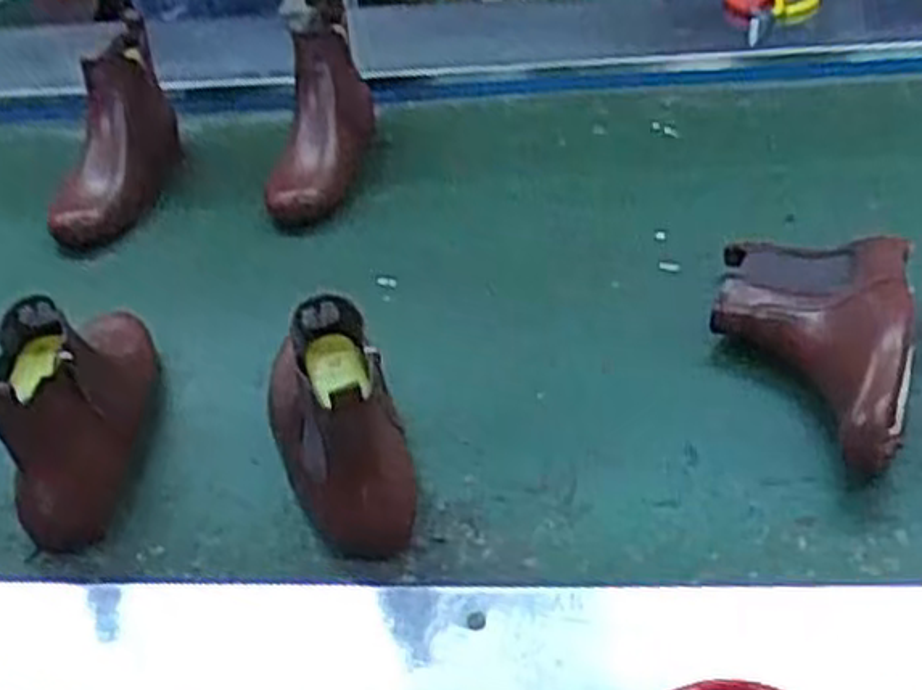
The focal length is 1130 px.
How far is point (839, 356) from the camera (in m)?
0.795
